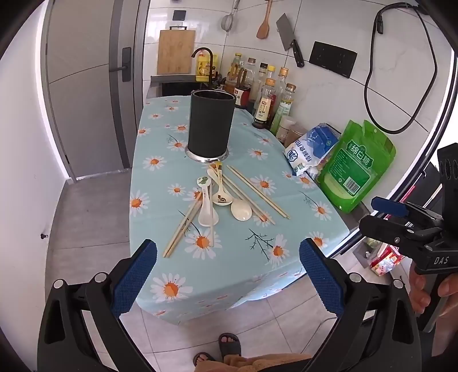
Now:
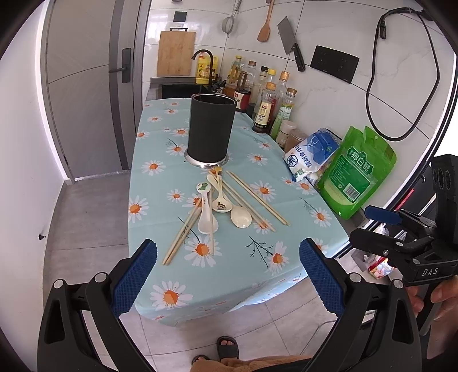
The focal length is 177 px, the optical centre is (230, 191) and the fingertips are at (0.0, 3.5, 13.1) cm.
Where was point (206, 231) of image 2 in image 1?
[206, 224]
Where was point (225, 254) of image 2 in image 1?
[225, 247]
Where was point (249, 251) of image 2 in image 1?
[250, 244]
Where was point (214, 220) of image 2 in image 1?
[215, 213]
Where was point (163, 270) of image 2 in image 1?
[164, 262]
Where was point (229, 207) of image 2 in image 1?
[229, 201]
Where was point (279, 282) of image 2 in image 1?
[280, 276]
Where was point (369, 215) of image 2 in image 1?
[376, 205]
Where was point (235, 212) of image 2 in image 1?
[235, 205]
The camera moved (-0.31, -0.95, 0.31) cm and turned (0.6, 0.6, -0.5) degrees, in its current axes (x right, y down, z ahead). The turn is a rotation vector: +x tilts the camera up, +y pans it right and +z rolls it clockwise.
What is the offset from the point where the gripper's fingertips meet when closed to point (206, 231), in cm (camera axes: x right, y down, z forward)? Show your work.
Same point in image 1: (206, 224)
Lens distortion: small
With the camera's turn undone = (206, 224) rotated by (-0.6, -0.6, 0.5) degrees = (204, 226)
Parallax in y = 226 - 231 = -5 px, too small to triangulate
Estimated depth ~ 31.5 cm
Right of the camera = (x - centre x) * depth / focal length = (206 - 230) * 31.5 / 177 = -4.3 cm
Down from the camera = (y - centre y) * depth / focal length = (231 - 191) * 31.5 / 177 = 7.1 cm
Offset = (right, down, depth) - fingertips = (-4.3, 7.1, 31.5) - (0.0, 3.5, 13.1) = (-4.3, 3.6, 18.4) cm
Between the fingers? no
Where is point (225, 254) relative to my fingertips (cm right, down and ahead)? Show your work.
Same point in image 1: (225, 247)
Lens distortion: small
With the camera's turn undone = (225, 247) rotated by (-0.6, -0.6, 0.5) degrees = (223, 249)
Parallax in y = 249 - 254 = -5 px, too small to triangulate
Estimated depth ~ 29.1 cm
Right of the camera ~ -0.8 cm
Down from the camera ~ 10.9 cm
Offset = (right, down, depth) - fingertips = (-0.8, 10.9, 29.1) - (0.0, 3.5, 13.1) = (-0.8, 7.4, 16.0) cm
Between the fingers? no
